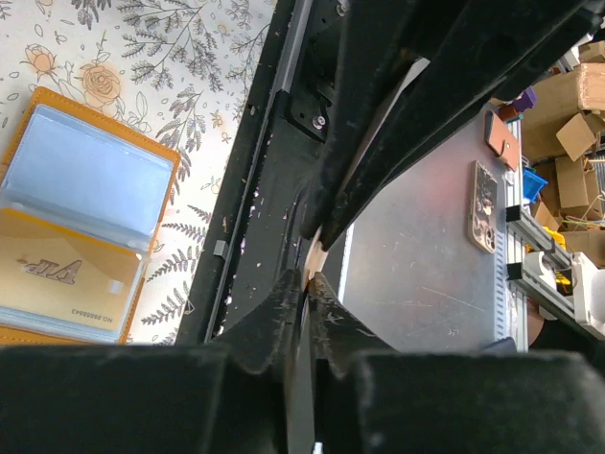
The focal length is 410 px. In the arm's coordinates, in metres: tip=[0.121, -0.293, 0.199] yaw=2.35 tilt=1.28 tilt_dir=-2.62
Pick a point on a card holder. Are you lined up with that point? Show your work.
Card holder: at (42, 281)
Going straight down, the gripper lands at: (132, 317)
Error right in the image ≈ -0.057 m
Error up in the image ≈ 0.017 m
Image right, in the arm's axes = (cos(yaw), sin(yaw)) = (cos(2.35), sin(2.35)) = (-0.703, 0.711)
Image up, in the arm's axes = (-sin(yaw), cos(yaw)) = (-0.711, -0.703)
Move = error right × image right + error up × image up = -0.057 × (-0.703, 0.711) + 0.017 × (-0.711, -0.703) = (0.028, -0.052) m
Goal = tip + move = (0.121, -0.293) + (0.028, -0.052) = (0.149, -0.345) m
Length of the move = √(0.028² + (-0.052)²) = 0.059 m
Lined up (within 0.02 m)? 0.059 ≥ 0.02, so no
